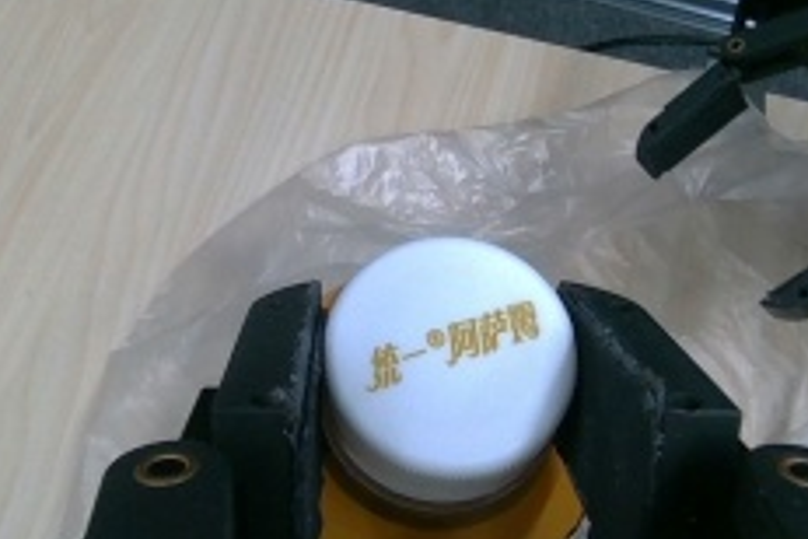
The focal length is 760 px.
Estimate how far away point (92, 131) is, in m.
0.385
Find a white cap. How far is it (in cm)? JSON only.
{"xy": [449, 341], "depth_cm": 9.3}
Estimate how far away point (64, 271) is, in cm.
35.4
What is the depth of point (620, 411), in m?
0.082
